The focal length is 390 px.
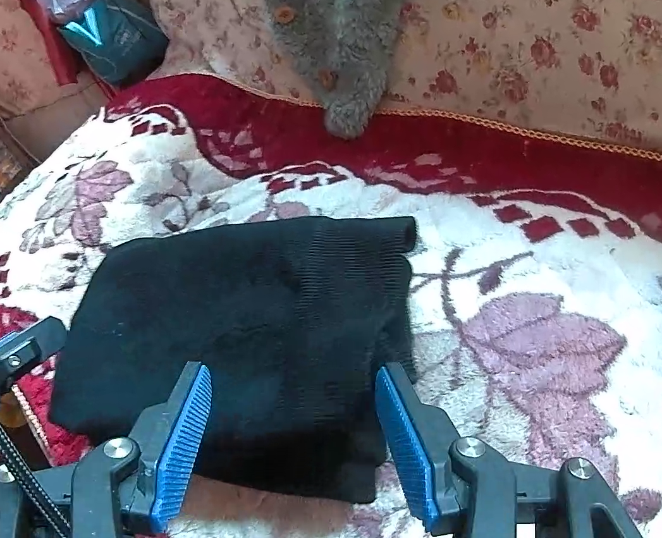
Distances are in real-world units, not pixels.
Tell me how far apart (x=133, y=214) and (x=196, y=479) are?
1.128ft

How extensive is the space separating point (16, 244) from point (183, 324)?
383 millimetres

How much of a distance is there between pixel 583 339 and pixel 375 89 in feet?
1.089

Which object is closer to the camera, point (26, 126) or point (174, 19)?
point (174, 19)

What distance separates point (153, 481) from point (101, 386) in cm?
15.4

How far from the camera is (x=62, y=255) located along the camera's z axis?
1.267ft

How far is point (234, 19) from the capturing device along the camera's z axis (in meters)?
0.517

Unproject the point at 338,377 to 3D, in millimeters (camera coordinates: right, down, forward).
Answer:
(3, 40, 140)

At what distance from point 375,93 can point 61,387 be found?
402mm

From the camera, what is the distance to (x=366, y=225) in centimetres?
19.4

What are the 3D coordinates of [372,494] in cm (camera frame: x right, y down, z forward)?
(2.1, 10.1, 15.5)

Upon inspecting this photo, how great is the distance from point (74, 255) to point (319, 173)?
0.997 feet

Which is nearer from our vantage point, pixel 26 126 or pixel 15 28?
pixel 15 28

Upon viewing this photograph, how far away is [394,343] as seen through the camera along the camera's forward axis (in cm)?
15.5

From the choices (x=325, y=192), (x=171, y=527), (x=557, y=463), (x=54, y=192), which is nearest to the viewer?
(x=557, y=463)

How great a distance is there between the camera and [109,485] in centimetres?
6.0

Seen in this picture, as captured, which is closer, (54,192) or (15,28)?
(54,192)

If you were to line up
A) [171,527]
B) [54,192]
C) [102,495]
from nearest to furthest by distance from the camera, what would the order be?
[102,495], [171,527], [54,192]

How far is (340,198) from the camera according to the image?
35.1 cm

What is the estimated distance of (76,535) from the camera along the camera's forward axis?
45 millimetres

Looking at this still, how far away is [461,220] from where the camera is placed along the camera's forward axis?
279 mm

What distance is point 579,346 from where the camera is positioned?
0.176 metres

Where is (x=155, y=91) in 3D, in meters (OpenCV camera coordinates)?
(-0.277, -0.291, 0.541)
